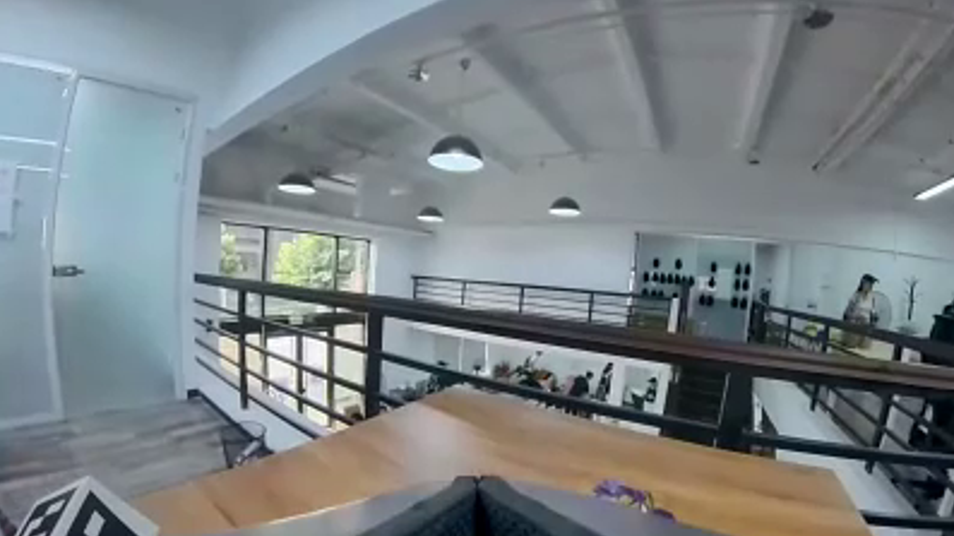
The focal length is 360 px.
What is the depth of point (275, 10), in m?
1.989
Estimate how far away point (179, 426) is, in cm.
201.3
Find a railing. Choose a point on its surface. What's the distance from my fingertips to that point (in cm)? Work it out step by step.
Where the fingertips would meet: at (457, 468), depth ~ 10.7 cm
Railing: at (623, 308), depth ~ 578.7 cm
Forward = object depth - fingertip depth = 578.7 - 10.7 = 568.0 cm
Right of the fingertips ~ 240.7 cm
Down from the fingertips ~ 12.1 cm
Distance = sqrt(forward**2 + right**2 + down**2) = sqrt(568.0**2 + 240.7**2 + 12.1**2) = 617.0 cm
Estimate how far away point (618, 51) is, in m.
3.167
